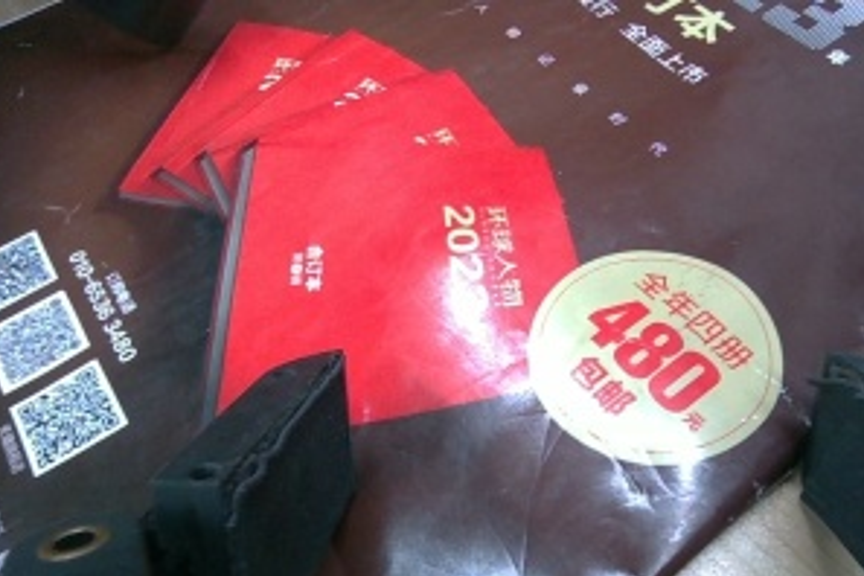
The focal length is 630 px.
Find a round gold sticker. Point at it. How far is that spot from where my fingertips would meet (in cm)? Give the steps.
Where the fingertips would meet: pixel (574, 397), depth ≈ 11.2 cm
Round gold sticker: pixel (653, 344), depth ≈ 10.1 cm
Forward = object depth − fingertip depth = 10.1 − 11.2 = -1.1 cm
Right of the fingertips ≈ 1.2 cm
Down from the fingertips ≈ -0.9 cm
Straight-line distance = √(forward² + right² + down²) = √((-1.1)² + 1.2² + (-0.9)²) = 1.9 cm
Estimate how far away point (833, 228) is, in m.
0.12
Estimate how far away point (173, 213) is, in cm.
12.2
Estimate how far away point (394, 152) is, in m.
0.13
